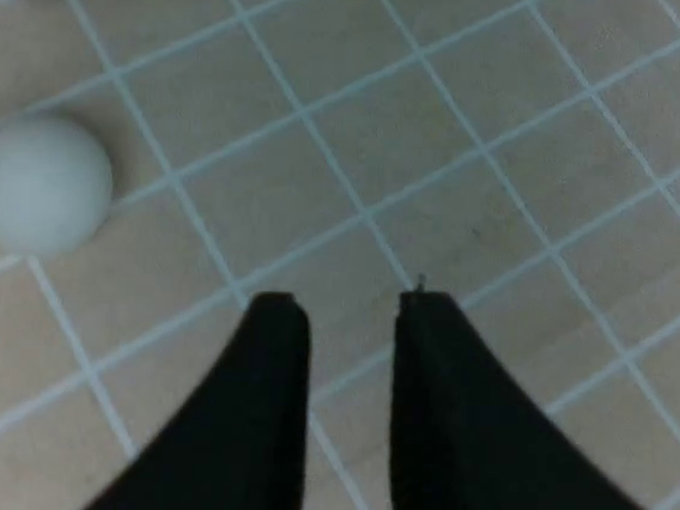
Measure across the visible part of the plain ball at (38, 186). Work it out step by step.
Physical span ≈ 3.8 cm
Opposite edges: (38, 116), (38, 255)
Span in the image = 255 − 116 = 139 px
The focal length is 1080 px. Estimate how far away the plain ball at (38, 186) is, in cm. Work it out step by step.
Depth = focal length × physical span ÷ span in the image = 1080 × 3.8 ÷ 139 = 29.5 cm
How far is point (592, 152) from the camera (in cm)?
36.8
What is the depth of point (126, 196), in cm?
33.1
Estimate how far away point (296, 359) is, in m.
0.099
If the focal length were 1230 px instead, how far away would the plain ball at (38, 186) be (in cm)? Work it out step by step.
Depth = focal length × physical span ÷ span in the image = 1230 × 3.8 ÷ 139 = 33.6 cm
